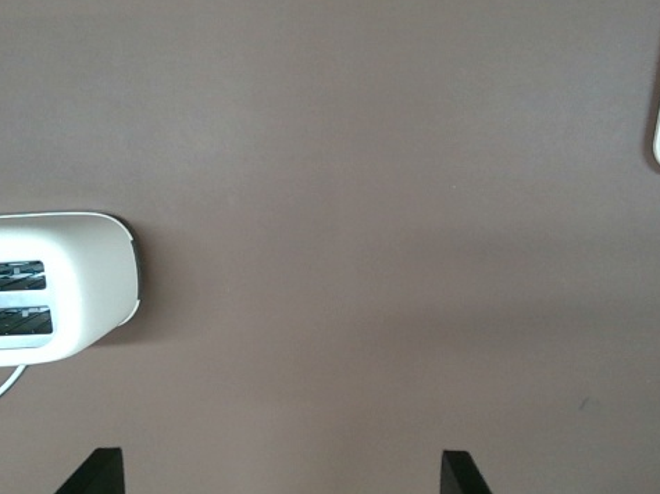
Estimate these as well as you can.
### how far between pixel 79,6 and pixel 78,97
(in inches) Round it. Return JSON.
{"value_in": 4}

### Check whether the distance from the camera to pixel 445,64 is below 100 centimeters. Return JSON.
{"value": true}

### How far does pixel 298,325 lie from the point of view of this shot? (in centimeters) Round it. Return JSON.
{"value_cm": 64}

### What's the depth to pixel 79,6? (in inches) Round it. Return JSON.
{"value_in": 23}

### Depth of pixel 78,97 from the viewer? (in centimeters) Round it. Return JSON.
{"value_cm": 61}

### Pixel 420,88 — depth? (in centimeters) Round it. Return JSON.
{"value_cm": 61}

